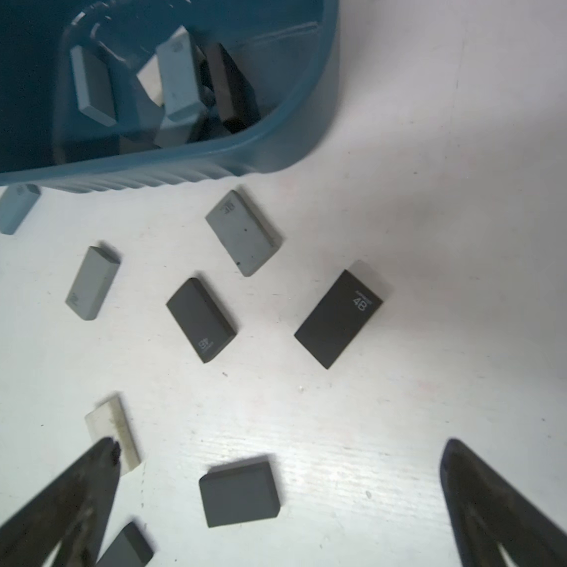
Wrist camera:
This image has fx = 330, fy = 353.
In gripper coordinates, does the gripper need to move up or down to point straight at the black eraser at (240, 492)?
Go down.
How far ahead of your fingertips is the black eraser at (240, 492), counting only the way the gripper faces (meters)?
Still 0.054 m.
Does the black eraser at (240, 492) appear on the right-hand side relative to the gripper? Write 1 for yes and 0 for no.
0
